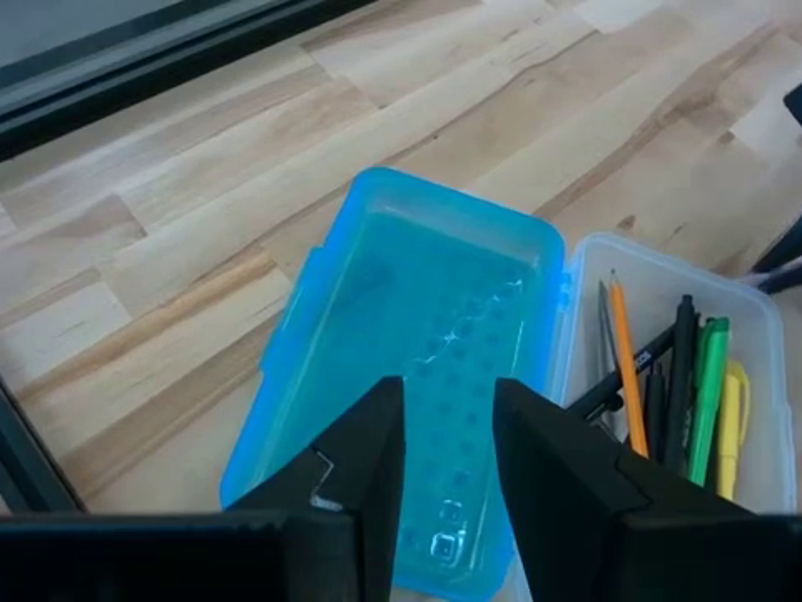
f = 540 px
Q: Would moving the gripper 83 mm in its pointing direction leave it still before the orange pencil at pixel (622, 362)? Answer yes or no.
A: yes
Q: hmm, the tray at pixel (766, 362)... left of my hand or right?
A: Right, I think.
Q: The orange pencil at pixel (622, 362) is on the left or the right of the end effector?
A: It's right for the orange pencil at pixel (622, 362).
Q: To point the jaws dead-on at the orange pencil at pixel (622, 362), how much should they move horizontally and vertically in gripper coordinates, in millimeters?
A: Go 116 mm right and 79 mm down.
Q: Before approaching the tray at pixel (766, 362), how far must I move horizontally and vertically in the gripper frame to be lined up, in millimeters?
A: Move the gripper 209 mm right and 85 mm down.
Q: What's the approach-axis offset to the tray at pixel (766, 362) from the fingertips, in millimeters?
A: 197 mm ahead.
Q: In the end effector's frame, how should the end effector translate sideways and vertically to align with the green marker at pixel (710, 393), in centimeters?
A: It's 16.6 cm right and 9.5 cm down.
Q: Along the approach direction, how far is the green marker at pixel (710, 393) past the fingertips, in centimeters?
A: Estimated 17.5 cm.
